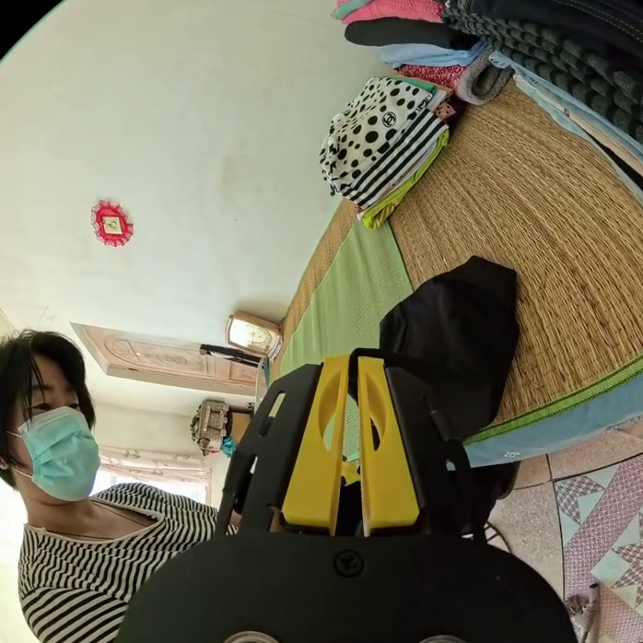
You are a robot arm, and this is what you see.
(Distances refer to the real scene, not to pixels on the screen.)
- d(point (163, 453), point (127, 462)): 0.5 m
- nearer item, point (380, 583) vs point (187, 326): Point (380, 583)
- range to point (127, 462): 2.5 m
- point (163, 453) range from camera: 2.7 m
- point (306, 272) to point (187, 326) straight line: 0.9 m
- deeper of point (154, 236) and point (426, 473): Point (154, 236)
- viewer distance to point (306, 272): 1.3 m
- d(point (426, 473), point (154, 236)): 1.4 m
